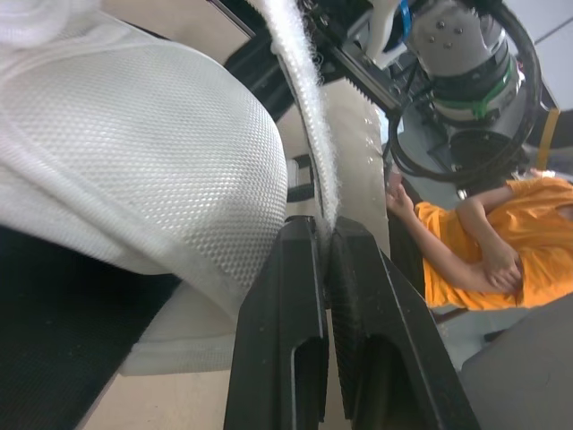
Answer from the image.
From where the camera stands, is the point at 17,145 or the point at 265,128 closer?
A) the point at 17,145
B) the point at 265,128
Answer: A) the point at 17,145
Relative to the camera, is the point at 158,92 nearer than the point at 547,225?
A) No
B) Yes
Answer: B) Yes
i need the depth for the point at 65,61
A) 0.088 m
B) 0.062 m
C) 0.044 m
D) 0.031 m
Answer: A) 0.088 m
Could you tell me how far apart the point at 312,294 and the point at 17,145 really are?
A) 0.066 m
B) 0.031 m
C) 0.015 m
D) 0.140 m
Answer: A) 0.066 m
